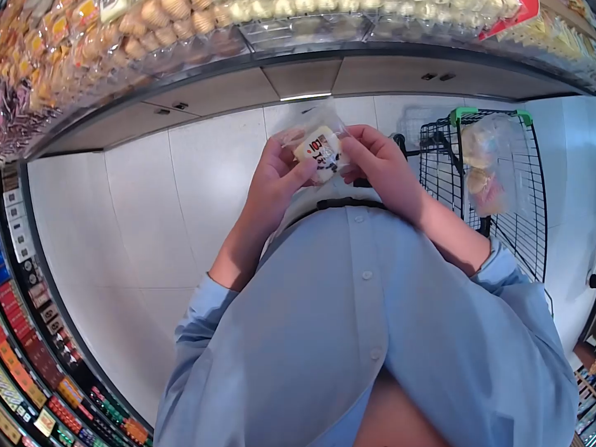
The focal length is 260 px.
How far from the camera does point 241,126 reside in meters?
1.317

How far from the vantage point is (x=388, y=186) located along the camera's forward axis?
0.313m

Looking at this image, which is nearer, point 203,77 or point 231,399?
point 231,399

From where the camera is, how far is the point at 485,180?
2.542ft

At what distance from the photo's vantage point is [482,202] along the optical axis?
81.3cm

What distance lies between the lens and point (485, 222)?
3.217 feet

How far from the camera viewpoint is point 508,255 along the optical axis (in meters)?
0.278

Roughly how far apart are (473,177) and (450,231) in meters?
0.713

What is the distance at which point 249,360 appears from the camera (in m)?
0.206

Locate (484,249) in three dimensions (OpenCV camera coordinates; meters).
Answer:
(0.267, 0.040, 0.293)

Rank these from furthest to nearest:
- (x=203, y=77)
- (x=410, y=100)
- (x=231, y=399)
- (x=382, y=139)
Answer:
(x=410, y=100) → (x=203, y=77) → (x=382, y=139) → (x=231, y=399)

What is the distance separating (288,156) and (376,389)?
306mm

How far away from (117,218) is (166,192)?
0.512 metres

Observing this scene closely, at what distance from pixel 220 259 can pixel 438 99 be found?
1414 mm

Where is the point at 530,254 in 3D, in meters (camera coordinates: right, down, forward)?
(0.904, 0.136, 0.680)

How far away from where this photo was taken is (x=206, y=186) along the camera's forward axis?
4.592ft

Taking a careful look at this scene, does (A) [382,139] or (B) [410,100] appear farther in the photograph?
(B) [410,100]

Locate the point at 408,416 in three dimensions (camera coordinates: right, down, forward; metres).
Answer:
(0.078, 0.147, 0.136)

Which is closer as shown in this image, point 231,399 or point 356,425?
point 356,425

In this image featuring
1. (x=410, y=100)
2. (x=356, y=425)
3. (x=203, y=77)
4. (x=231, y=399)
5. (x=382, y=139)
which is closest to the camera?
(x=356, y=425)

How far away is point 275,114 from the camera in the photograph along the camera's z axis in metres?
1.280

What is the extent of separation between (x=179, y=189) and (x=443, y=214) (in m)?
1.417

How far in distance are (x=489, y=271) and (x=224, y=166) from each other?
1.355 meters
